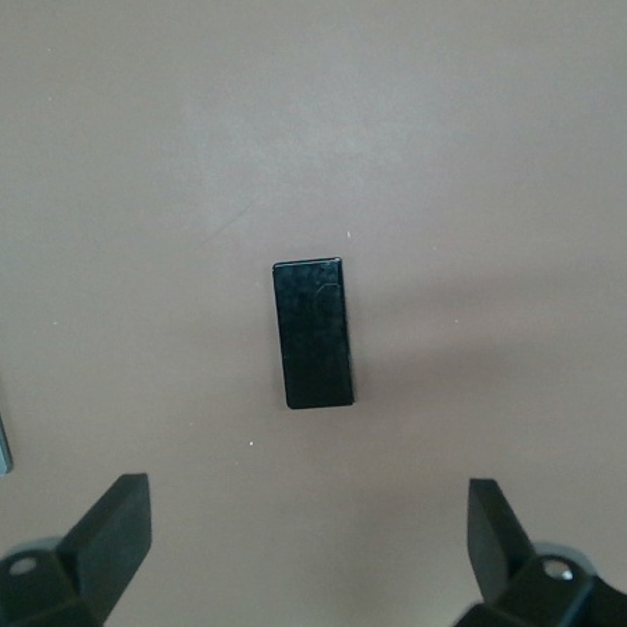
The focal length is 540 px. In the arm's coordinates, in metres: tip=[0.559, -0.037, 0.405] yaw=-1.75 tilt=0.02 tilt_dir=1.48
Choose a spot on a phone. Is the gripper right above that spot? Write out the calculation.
Phone: at (314, 333)
Where the gripper would land: (343, 306)
Offset right in the image ≈ -0.029 m
Offset up in the image ≈ -0.029 m
Image right, in the arm's axes = (cos(yaw), sin(yaw)) = (cos(-1.75), sin(-1.75)) = (-0.178, -0.984)
Image up, in the arm's axes = (-sin(yaw), cos(yaw)) = (0.984, -0.178)
Move = offset right × image right + offset up × image up = -0.029 × (-0.178, -0.984) + (-0.029) × (0.984, -0.178) = (-0.023, 0.034) m
Target = tip + move = (0.559, -0.037) + (-0.023, 0.034) = (0.536, -0.003) m
Length of the move = √((-0.023)² + 0.034²) = 0.041 m
Lined up (within 0.02 m)? 0.041 ≥ 0.02, so no
